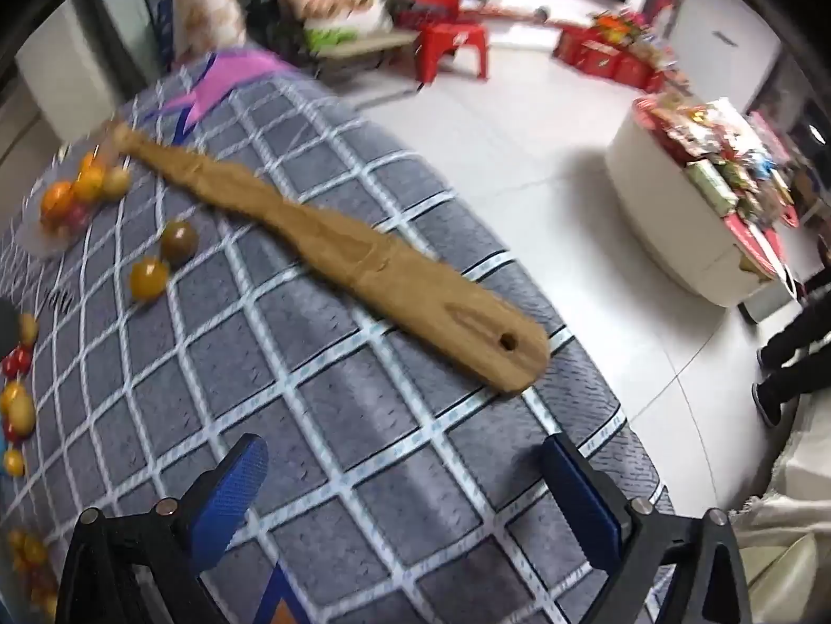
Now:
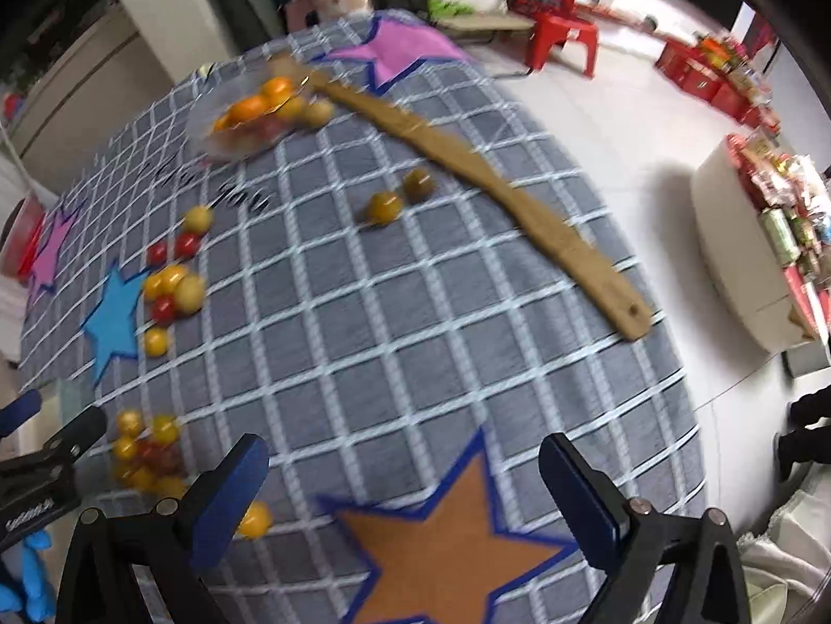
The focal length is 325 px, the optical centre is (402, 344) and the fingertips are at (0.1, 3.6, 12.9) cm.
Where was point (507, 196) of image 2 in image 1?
[280, 222]
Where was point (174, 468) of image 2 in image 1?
[50, 588]
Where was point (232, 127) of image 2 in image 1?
[43, 222]
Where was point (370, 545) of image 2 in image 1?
out of view
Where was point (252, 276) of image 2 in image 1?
[58, 389]
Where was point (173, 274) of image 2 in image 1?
[12, 392]
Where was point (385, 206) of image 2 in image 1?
[147, 279]
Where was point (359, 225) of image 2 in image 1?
[129, 311]
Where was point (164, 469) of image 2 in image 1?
[45, 589]
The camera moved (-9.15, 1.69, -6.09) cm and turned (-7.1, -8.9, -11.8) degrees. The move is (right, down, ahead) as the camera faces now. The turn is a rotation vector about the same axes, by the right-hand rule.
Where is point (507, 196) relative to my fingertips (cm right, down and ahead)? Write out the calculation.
Same point in image 1: (280, 222)
Lens distortion: too large to triangulate
Depth ≈ 19.5 cm
Right of the camera ≈ 7.1 cm
Down from the camera ≈ -10.0 cm
From the fingertips = (right, down, depth) - fingertips = (7.1, -10.0, 19.5) - (0.1, 3.6, 12.9) = (7.0, -13.6, 6.6) cm
Between the fingers? no
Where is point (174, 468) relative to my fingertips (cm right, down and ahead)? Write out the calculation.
Same point in image 1: (50, 588)
Lens distortion: too large to triangulate
Depth ≈ 17.0 cm
Right of the camera ≈ -15.7 cm
Down from the camera ≈ 8.5 cm
From the fingertips = (right, down, depth) - fingertips = (-15.7, 8.5, 17.0) - (0.1, 3.6, 12.9) = (-15.8, 4.9, 4.1) cm
Between the fingers? no
